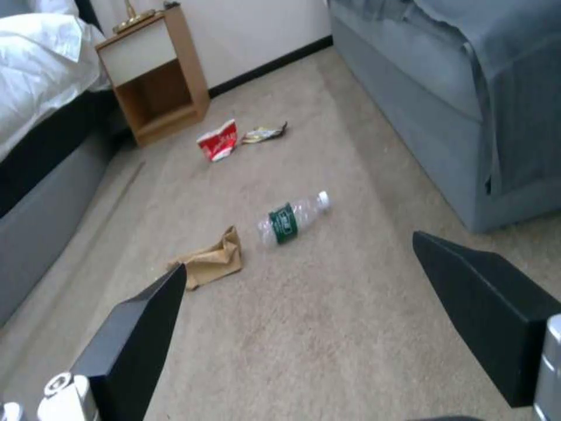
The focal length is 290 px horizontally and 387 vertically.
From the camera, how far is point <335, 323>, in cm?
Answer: That's 49.1 centimeters.
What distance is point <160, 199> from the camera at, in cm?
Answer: Roughly 105.8 centimeters from the viewpoint.
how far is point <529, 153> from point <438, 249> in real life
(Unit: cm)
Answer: It comes to 39.5 centimeters.
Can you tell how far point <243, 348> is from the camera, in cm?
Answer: About 51.8 centimeters from the camera.
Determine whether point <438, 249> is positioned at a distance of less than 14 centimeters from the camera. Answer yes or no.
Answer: Yes
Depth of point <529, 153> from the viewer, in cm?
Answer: Roughly 38.3 centimeters from the viewpoint.
